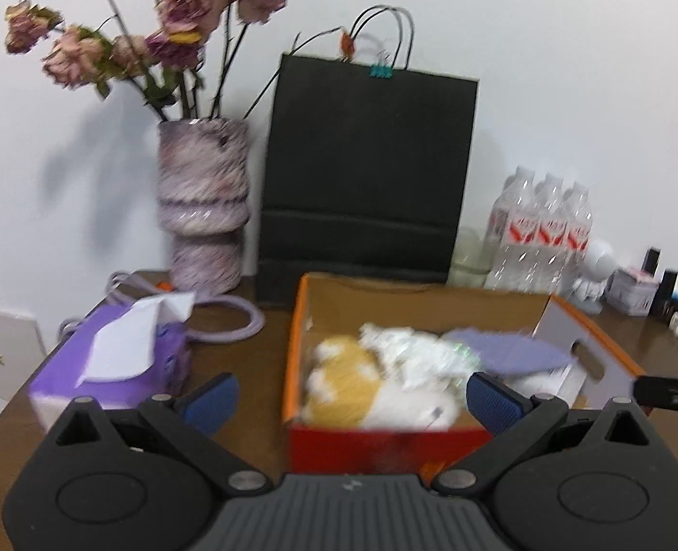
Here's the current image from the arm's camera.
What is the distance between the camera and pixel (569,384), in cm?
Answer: Around 28.3cm.
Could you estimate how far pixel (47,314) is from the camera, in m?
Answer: Maybe 0.611m.
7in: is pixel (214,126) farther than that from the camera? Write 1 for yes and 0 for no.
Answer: 1
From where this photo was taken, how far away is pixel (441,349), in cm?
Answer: Close to 28.4cm.
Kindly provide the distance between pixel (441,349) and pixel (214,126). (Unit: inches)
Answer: Approximately 14.0in.
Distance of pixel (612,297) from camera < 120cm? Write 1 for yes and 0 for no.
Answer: 1
